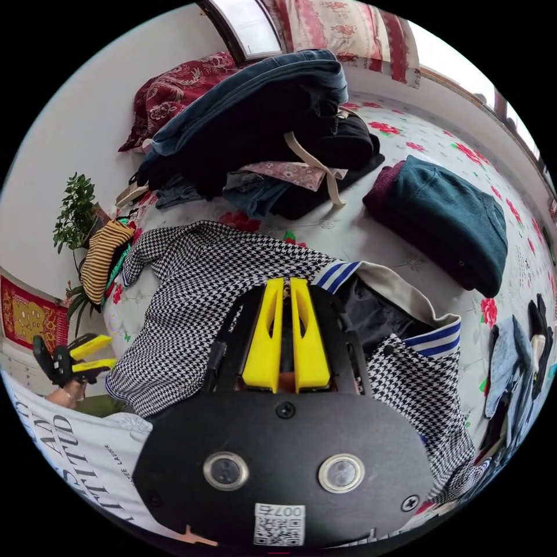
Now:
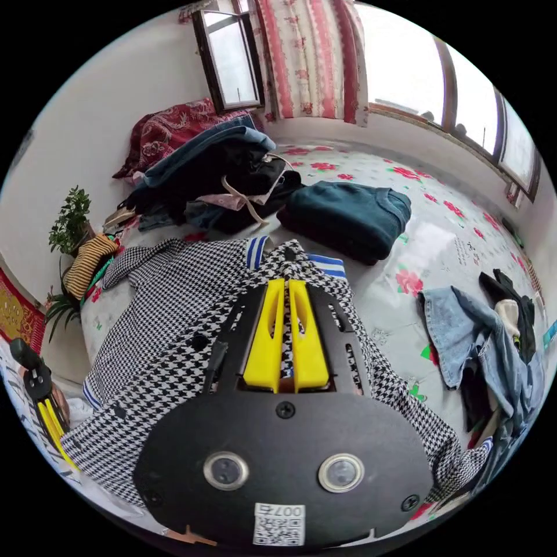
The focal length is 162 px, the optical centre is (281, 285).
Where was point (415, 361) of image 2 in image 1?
[474, 393]
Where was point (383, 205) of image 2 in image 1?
[493, 223]
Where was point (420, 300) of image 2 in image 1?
[494, 333]
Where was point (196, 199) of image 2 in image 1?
[243, 169]
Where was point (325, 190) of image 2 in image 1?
[436, 181]
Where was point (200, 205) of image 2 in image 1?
[251, 179]
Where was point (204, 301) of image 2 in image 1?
hidden
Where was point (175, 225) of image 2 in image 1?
[204, 201]
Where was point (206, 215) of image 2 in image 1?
[262, 195]
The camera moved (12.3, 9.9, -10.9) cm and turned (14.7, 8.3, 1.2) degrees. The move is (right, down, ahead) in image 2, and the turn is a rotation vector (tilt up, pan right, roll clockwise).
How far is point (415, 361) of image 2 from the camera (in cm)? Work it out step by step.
In image 1: (474, 393)
Lens distortion: too large to triangulate
Depth ≈ 23.0 cm
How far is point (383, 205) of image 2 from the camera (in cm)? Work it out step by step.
In image 1: (493, 223)
Lens distortion: too large to triangulate
Depth ≈ 28.8 cm
